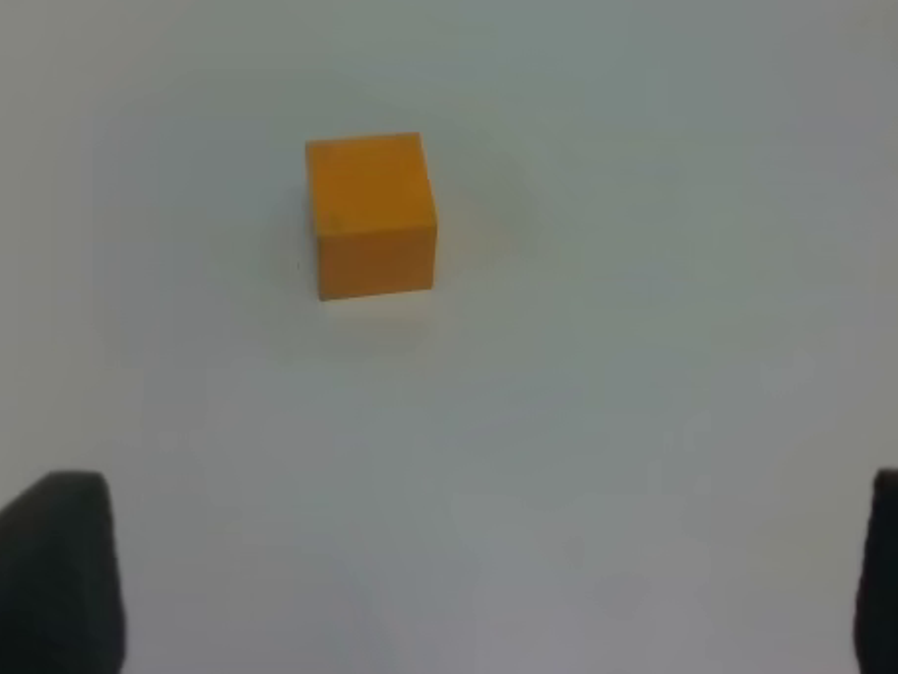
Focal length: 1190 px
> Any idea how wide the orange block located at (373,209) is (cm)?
3.8 centimeters.
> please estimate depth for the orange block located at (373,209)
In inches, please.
15.2 inches.
